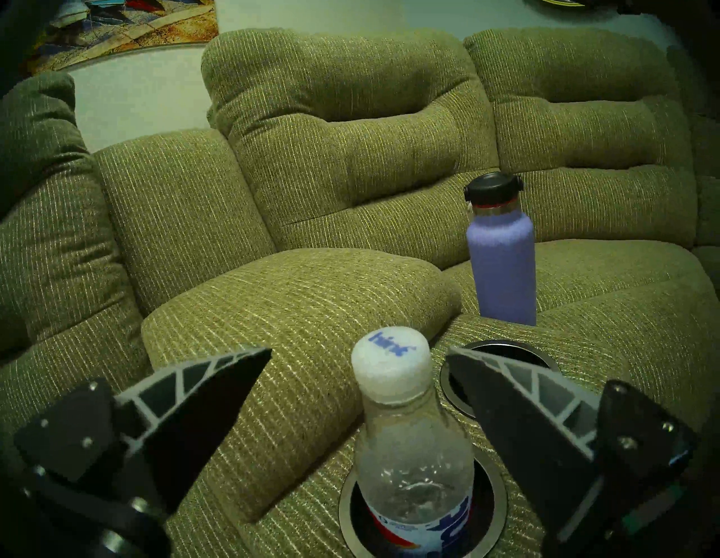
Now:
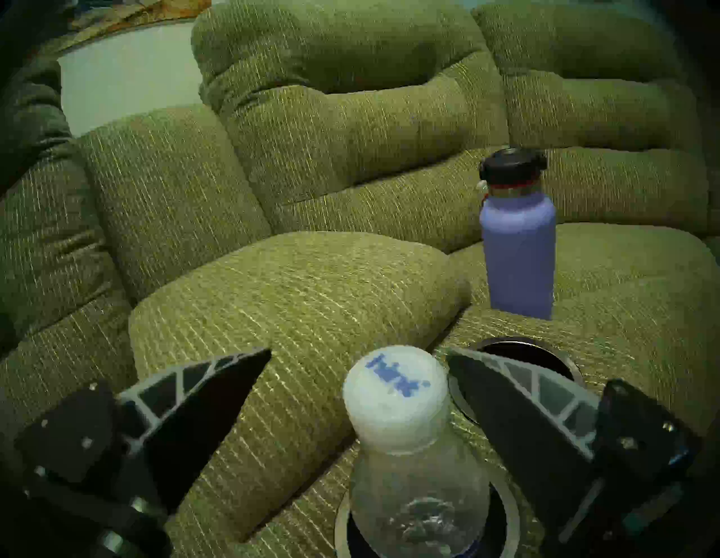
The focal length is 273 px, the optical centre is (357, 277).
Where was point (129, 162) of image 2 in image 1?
[143, 180]
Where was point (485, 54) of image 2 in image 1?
[476, 82]
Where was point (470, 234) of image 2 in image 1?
[462, 250]
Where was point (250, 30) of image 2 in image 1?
[257, 60]
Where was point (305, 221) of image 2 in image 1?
[308, 239]
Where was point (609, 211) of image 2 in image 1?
[595, 227]
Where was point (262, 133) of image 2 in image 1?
[268, 157]
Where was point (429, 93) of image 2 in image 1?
[423, 120]
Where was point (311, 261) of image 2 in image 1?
[315, 273]
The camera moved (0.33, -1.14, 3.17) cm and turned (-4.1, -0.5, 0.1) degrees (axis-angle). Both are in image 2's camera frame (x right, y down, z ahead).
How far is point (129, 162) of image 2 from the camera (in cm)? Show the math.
In image 1: (143, 180)
Lens distortion: too large to triangulate
Estimated depth ~ 40.9 cm
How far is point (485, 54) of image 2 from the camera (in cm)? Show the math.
In image 1: (476, 82)
Lens distortion: too large to triangulate
Estimated depth ~ 60.9 cm
